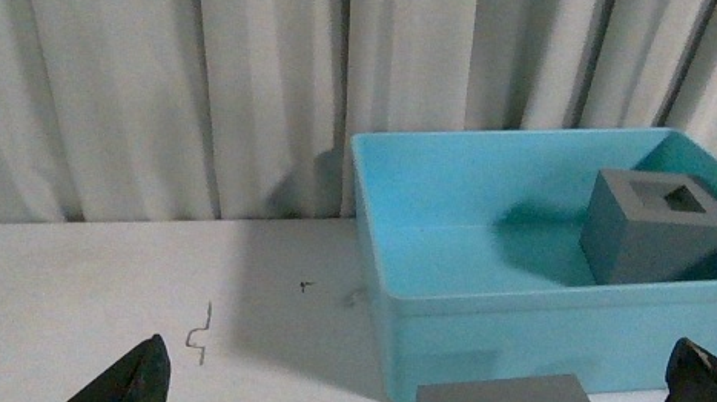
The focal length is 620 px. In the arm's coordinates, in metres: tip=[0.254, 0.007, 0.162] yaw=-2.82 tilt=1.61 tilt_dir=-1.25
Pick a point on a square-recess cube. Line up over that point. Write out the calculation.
Square-recess cube: at (654, 223)
Where the gripper would land: below the picture
Gap right in the picture ~ 0.232 m
Gap up in the picture ~ 0.332 m
Picture right, in the arm's axes = (cos(yaw), sin(yaw)) = (cos(-2.82), sin(-2.82)) = (-0.949, -0.316)
Picture up, in the arm's axes = (-sin(yaw), cos(yaw)) = (0.316, -0.949)
Move = gap right * picture right + gap up * picture up = 0.232 * (-0.949, -0.316) + 0.332 * (0.316, -0.949) = (-0.115, -0.388) m
Goal = tip + move = (0.254, 0.007) + (-0.115, -0.388) = (0.139, -0.381) m
Length of the move = sqrt((-0.115)**2 + (-0.388)**2) = 0.405 m
Lined up to begin with (within 0.02 m)? 0.405 >= 0.02, so no
